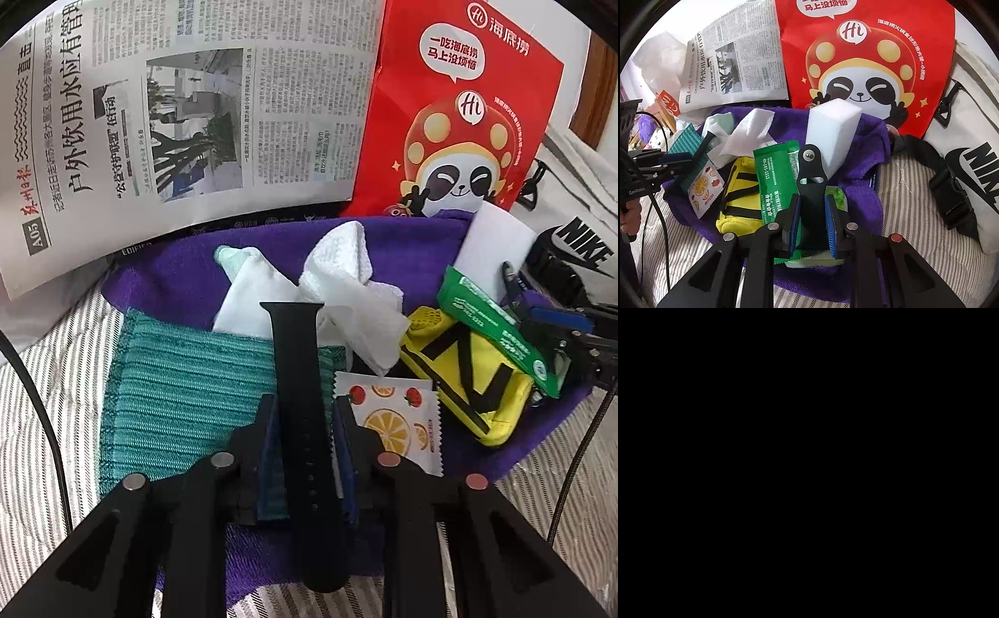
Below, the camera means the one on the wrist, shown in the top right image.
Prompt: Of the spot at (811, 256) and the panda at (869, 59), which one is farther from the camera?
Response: panda at (869, 59)

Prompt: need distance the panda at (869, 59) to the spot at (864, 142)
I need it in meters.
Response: 0.104

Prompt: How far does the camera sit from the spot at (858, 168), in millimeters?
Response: 148

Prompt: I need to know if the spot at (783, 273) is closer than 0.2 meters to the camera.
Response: Yes

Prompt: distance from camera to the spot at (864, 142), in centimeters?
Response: 17.0

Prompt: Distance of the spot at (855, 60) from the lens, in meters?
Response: 0.140

